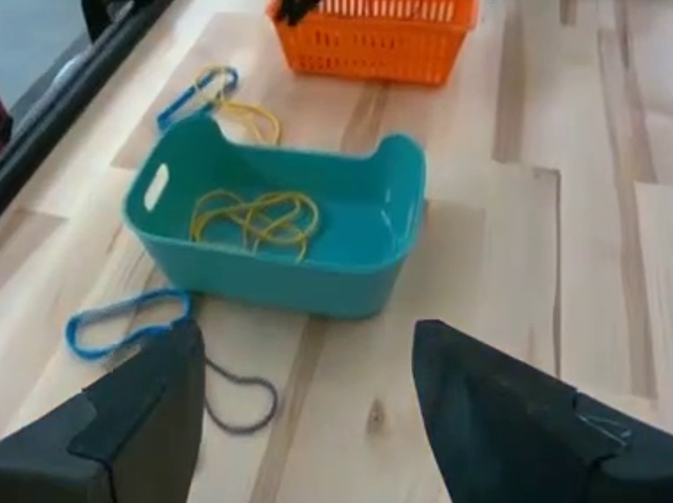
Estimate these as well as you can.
For the gripper to line itself up with the teal basket at pixel (x=366, y=187), does it need to move left or right? Return JSON.
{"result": "right"}
Would the fingers be to the right of the orange basket at pixel (x=385, y=27) in this picture? Return JSON.
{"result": false}
Answer up or down. In the frame, which way is the teal basket at pixel (x=366, y=187) from the orange basket at pixel (x=385, y=27)? Return JSON.
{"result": "down"}
